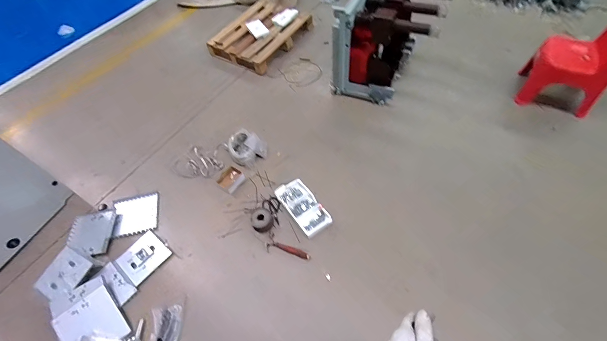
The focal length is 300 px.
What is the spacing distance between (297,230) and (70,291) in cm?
108.3

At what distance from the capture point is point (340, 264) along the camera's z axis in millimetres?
1419

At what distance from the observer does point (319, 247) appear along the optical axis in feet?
4.794

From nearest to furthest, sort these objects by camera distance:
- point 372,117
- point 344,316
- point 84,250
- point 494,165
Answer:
1. point 344,316
2. point 84,250
3. point 494,165
4. point 372,117

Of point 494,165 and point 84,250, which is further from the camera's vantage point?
point 494,165

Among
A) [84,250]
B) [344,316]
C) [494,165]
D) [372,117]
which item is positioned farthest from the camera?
[372,117]

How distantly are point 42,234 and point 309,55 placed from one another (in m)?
2.013

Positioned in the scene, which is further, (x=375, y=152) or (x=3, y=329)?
(x=375, y=152)

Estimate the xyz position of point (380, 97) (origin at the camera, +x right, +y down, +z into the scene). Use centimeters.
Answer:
(50.2, -47.9, 194.8)

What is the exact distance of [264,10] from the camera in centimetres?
261.6

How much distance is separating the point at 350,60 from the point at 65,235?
1.900 m

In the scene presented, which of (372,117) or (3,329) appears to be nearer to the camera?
(3,329)

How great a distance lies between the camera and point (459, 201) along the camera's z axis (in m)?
1.878

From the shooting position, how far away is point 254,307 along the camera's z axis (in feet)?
4.529

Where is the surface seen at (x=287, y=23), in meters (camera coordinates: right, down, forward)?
(-0.126, -1.171, 2.376)

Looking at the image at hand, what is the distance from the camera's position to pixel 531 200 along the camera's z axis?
1.692 metres

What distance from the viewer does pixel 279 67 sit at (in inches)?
89.05

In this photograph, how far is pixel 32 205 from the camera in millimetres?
1617

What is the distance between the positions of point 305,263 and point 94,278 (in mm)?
1006

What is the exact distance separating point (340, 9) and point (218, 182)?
1178 mm

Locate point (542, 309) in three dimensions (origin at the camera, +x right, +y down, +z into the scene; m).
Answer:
(1.241, 0.721, 1.548)

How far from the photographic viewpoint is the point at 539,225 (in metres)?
1.658

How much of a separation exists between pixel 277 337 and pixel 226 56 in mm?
1917
